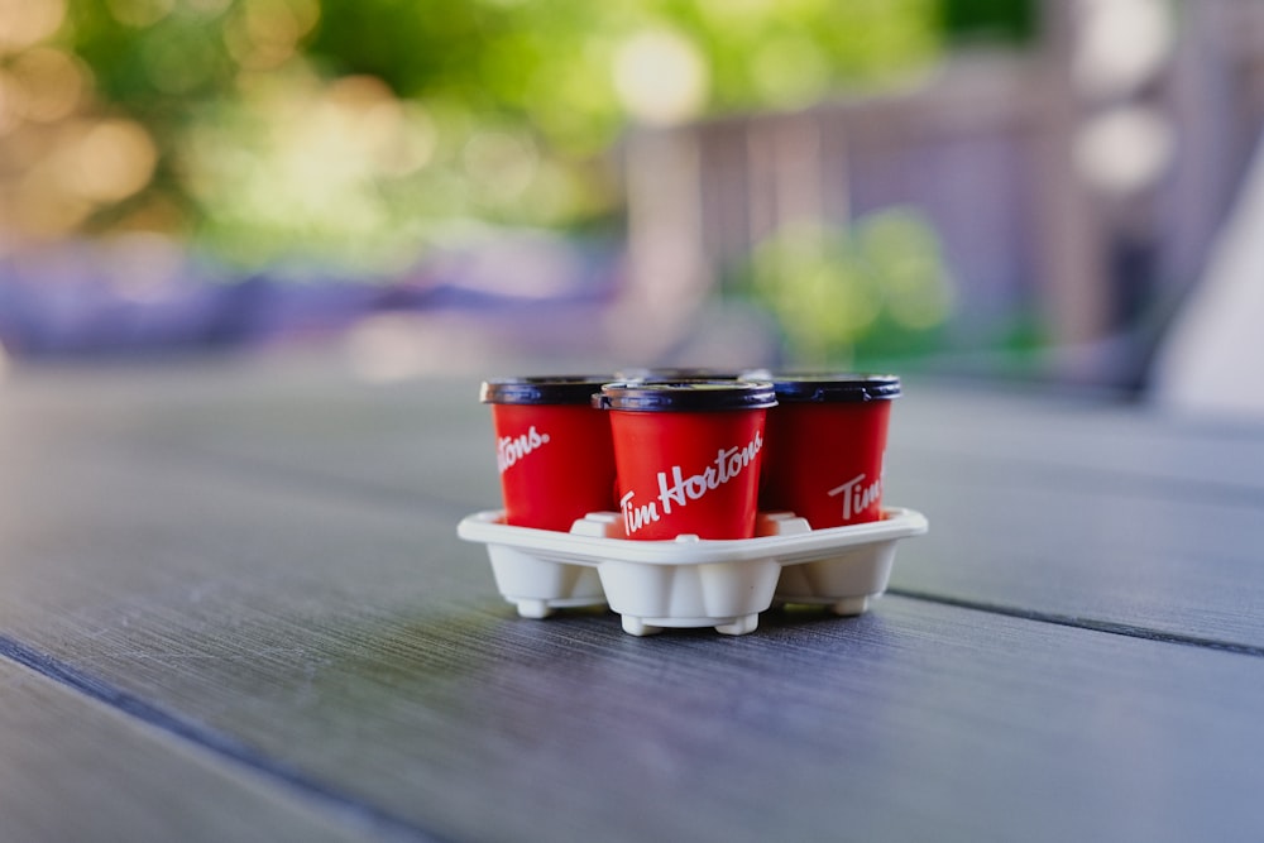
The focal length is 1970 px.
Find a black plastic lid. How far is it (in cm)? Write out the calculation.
Pixel: (685, 396)
Edges: (593, 398), (775, 394)
Size in pixels = √((775 − 593)² + (398 − 394)²) = 182 px
Actual size ≈ 2.7 cm
Distance from the camera = focal length × actual size ÷ size in pixels = 1970 × 2.7 ÷ 182 = 29.2 cm
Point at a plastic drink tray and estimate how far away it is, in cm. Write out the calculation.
Pixel: (692, 569)
Edges: (494, 569), (927, 527)
Size in pixels = √((927 − 494)² + (569 − 527)²) = 435 px
Actual size ≈ 6.7 cm
Distance from the camera = focal length × actual size ÷ size in pixels = 1970 × 6.7 ÷ 435 = 30.3 cm
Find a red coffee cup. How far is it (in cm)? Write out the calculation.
Pixel: (688, 456)
Edges: (681, 382), (694, 535)
Size in pixels = √((694 − 681)² + (535 − 382)²) = 154 px
Actual size ≈ 2.3 cm
Distance from the camera = focal length × actual size ÷ size in pixels = 1970 × 2.3 ÷ 154 = 29.4 cm
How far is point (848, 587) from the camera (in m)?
0.311
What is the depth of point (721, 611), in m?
0.295
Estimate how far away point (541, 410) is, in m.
0.312
